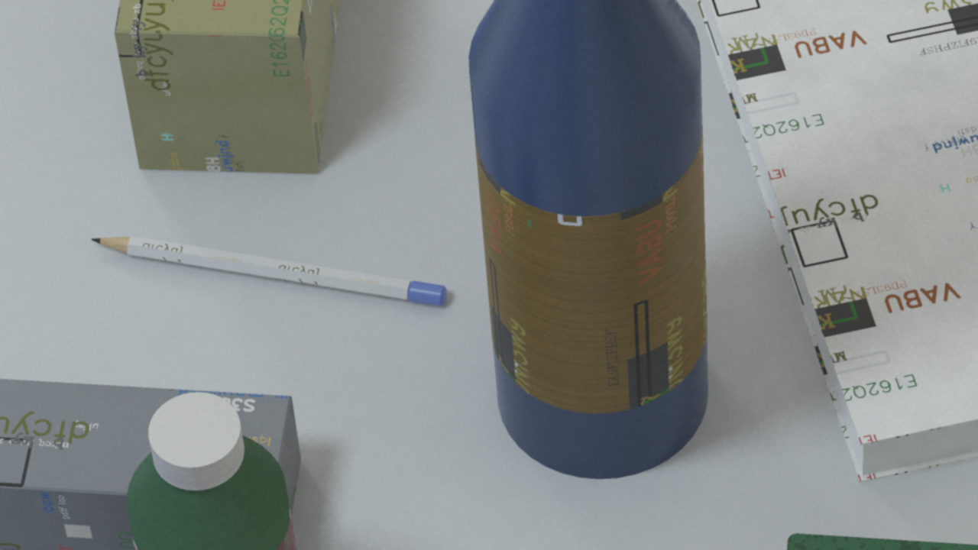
**Depth estimate for point (921, 544), please.**
1.49 meters

**Guess how far the pencil near (279, 269) is from the lens.**
1.61 meters

**In three-dimensional space, how far apart are point (921, 544) and the pencil near (279, 269)?**
0.27 meters

**Please estimate how far point (328, 453) lies from point (25, 427).**
0.11 meters

**Measure how far point (867, 228) and point (336, 257) are from each other.**
0.20 meters

**I want to know how far point (138, 247) is from point (432, 468).**
0.15 meters

**Depth to point (867, 228), please.**
1.58 meters

**If I'm looking through this camera, how far away is point (336, 257)?**
1.62 meters

